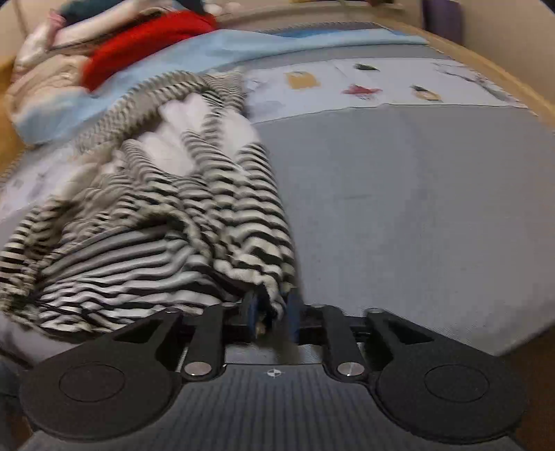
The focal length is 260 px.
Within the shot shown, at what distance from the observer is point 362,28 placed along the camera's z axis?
891mm

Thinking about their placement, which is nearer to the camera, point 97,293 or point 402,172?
point 97,293

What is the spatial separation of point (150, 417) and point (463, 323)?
0.210 metres

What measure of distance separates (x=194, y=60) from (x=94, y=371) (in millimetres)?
952

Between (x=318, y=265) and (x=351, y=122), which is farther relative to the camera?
(x=351, y=122)

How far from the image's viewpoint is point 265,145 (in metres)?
0.351

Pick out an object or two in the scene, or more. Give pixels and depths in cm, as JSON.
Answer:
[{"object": "red blanket", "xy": [145, 41], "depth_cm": 68.6}]

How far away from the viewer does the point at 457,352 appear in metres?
0.054

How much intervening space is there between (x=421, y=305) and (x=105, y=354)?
7.89 inches

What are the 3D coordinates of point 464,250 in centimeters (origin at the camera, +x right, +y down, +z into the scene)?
(17.5, 1.5, 19.1)

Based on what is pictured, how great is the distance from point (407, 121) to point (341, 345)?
0.384m

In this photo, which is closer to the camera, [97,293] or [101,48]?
[97,293]

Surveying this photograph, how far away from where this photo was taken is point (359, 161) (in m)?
0.293

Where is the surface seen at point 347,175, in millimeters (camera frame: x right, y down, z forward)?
(83, -65, 280)

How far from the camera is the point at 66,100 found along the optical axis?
0.749m

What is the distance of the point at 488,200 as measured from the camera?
217mm

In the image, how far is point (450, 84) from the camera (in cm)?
41.6

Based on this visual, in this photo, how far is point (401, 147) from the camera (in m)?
0.295
